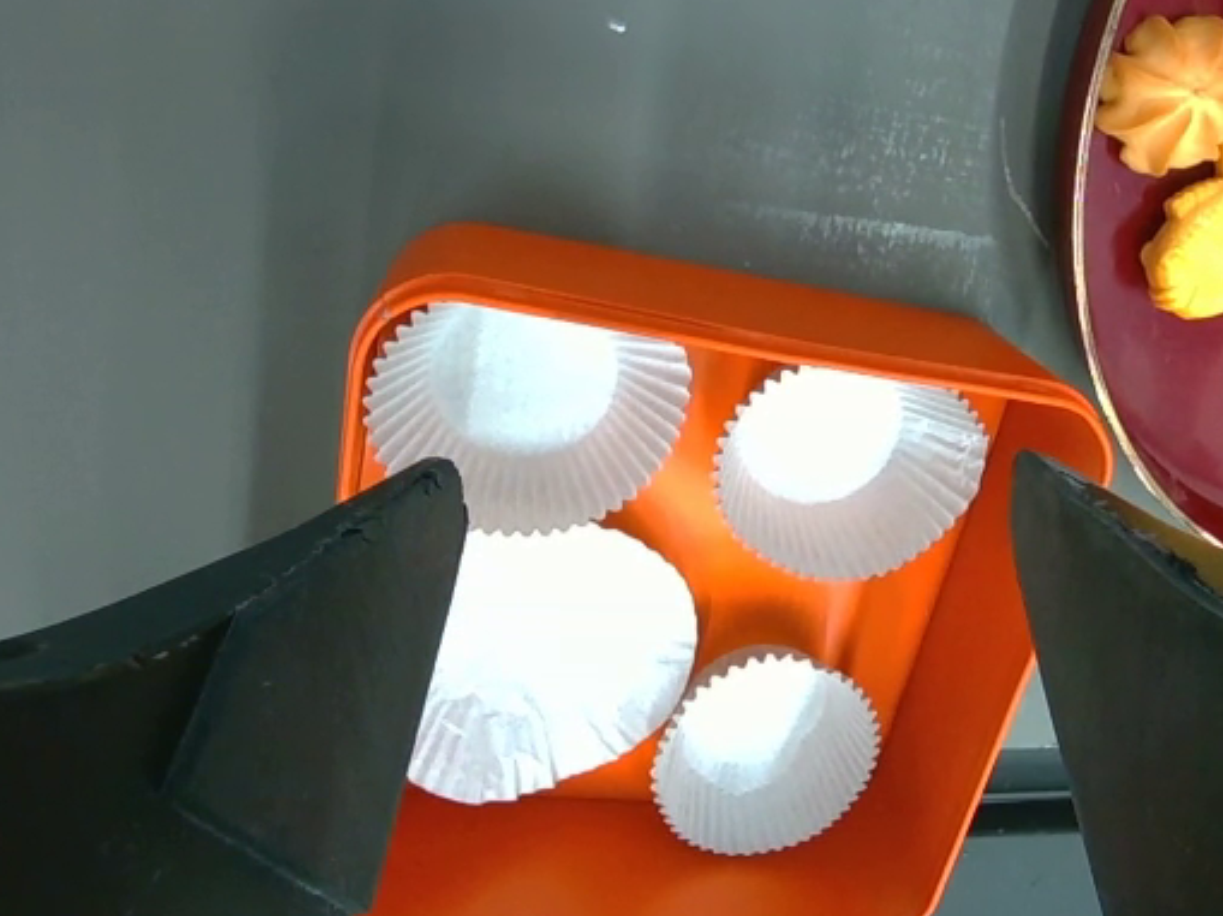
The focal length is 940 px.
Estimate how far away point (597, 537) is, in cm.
25.7
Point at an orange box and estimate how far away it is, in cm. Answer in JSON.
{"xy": [582, 854], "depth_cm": 28.8}
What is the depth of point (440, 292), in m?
0.19
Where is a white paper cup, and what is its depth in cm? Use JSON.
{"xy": [844, 474], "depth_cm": 28.1}
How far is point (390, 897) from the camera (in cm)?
26.0
